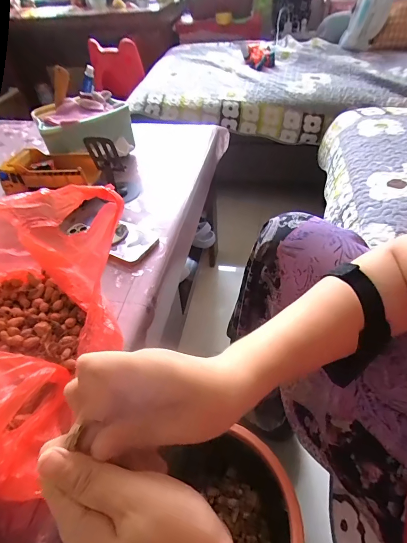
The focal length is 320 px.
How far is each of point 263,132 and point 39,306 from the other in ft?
3.372

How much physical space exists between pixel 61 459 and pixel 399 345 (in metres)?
0.330

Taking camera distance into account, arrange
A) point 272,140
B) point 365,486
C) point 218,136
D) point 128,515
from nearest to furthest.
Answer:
point 128,515 < point 365,486 < point 218,136 < point 272,140

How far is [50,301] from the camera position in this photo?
1.482 feet

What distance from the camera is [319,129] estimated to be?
44.48 inches

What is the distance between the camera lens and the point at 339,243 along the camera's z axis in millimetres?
381

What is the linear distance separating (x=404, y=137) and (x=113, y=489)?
37.81 inches

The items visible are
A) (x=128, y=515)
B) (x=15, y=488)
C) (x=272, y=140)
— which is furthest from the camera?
(x=272, y=140)

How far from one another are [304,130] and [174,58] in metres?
0.802

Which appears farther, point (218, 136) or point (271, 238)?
point (218, 136)

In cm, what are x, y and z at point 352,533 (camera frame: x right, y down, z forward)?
(19.5, 34.4, 41.5)

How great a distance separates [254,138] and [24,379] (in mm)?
1141

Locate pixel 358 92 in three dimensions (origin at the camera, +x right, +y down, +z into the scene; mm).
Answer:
(545, -628, 1109)

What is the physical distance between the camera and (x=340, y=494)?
446mm

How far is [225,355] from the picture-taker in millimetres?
255

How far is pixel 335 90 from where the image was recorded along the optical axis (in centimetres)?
114.0

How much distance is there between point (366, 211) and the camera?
2.127ft

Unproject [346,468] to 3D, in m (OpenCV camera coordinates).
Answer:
(0.181, 0.251, 0.402)

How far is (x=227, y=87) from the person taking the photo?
1.239 meters

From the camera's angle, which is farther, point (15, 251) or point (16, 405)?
point (15, 251)

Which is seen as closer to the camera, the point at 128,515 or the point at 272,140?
the point at 128,515

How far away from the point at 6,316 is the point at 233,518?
0.494m

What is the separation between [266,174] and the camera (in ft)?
4.351
